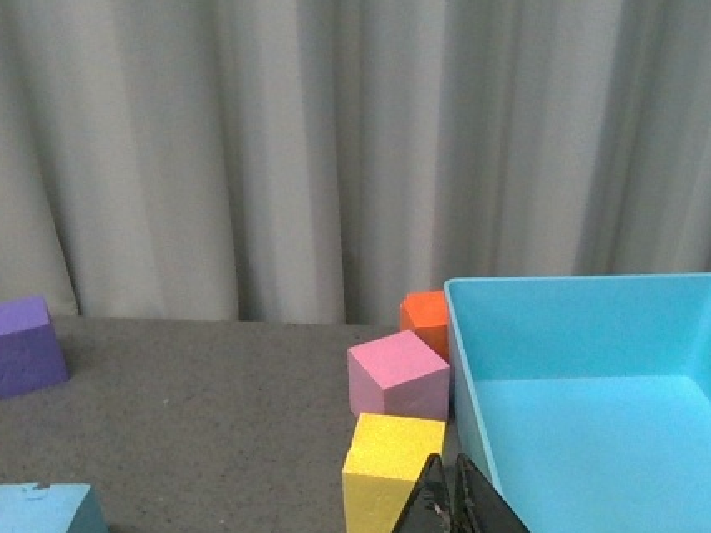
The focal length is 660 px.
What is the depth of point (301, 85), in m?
0.563
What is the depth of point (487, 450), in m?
0.368
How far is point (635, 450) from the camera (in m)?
0.512
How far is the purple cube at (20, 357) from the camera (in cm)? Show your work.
Physical size ≈ 8.2 cm
Edges: (2, 302), (31, 389)
Size in the image = √((31 - 2)² + (389 - 302)²) = 92 px
Depth = focal length × physical size / size in the image = 660 × 8.2 / 92 = 58.8 cm
